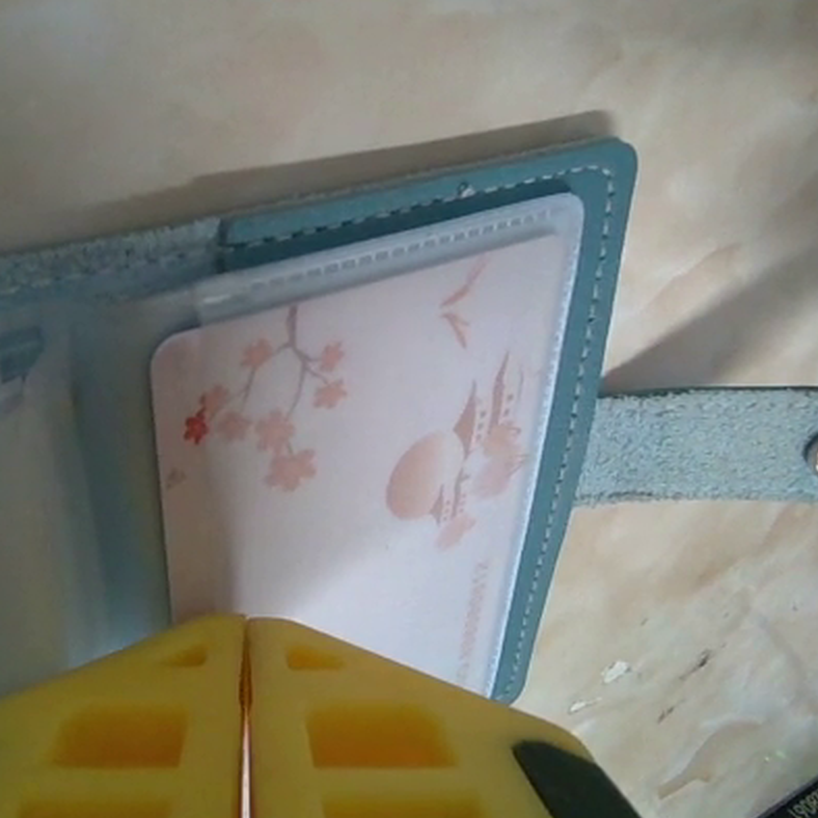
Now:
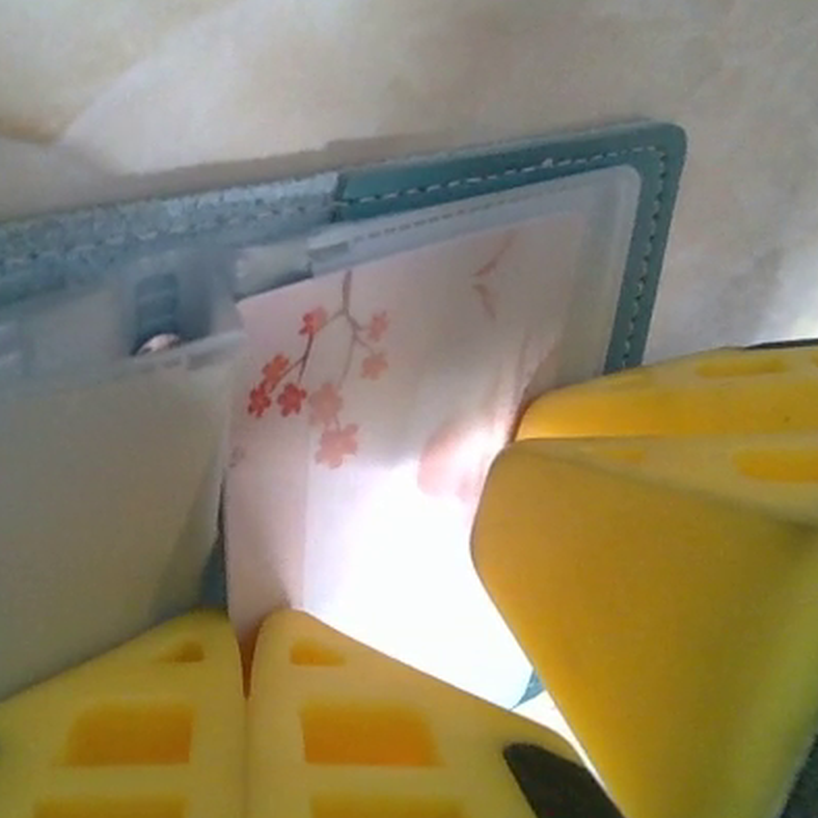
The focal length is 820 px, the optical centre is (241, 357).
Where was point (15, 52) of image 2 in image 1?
out of view
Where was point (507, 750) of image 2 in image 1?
on the gripper
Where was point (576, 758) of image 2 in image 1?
on the gripper
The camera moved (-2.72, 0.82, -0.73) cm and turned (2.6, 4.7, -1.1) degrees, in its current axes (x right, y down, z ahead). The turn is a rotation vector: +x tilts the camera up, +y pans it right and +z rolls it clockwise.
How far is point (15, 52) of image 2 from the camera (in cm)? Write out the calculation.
In image 1: out of view, so can't triangulate
Estimated depth ≈ 6.2 cm
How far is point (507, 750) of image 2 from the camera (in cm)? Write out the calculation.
In image 1: it moves with the camera, so can't triangulate
Estimated depth ≈ 6.2 cm
